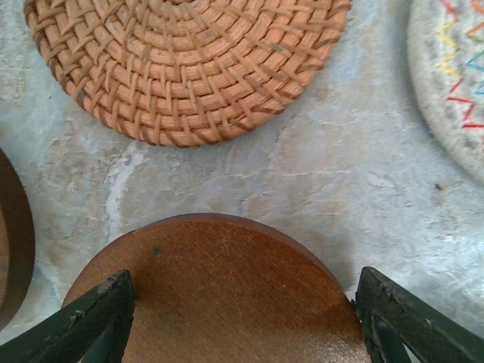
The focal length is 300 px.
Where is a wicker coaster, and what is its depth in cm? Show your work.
Position in the image: (185, 60)
Opposite edges: (52, 73), (315, 73)
Size in pixels = 315 - 52 = 263 px
Actual size ≈ 8.6 cm
Depth = focal length * actual size / size in pixels = 300 * 8.6 / 263 = 9.8 cm
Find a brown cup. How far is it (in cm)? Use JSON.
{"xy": [219, 306], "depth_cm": 9.3}
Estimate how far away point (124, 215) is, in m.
0.108
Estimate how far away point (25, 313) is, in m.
0.117
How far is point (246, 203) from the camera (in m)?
0.102
